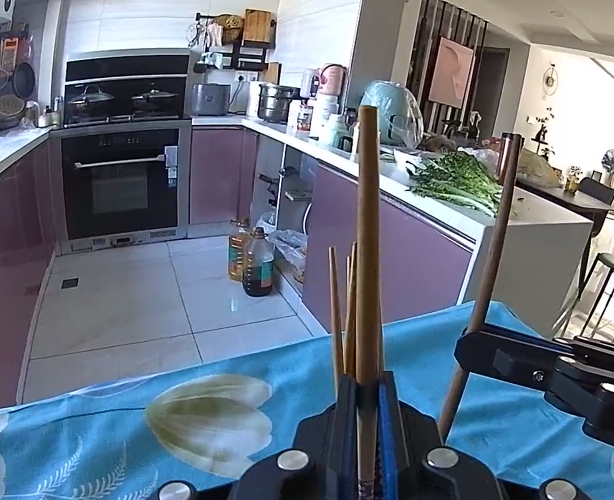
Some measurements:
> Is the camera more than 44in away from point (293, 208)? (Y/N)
Y.
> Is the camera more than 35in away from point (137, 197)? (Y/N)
Y.
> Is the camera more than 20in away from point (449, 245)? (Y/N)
Y.
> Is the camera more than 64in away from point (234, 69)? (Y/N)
Y.
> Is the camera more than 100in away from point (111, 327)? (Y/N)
N.
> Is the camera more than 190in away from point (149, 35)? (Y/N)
N.
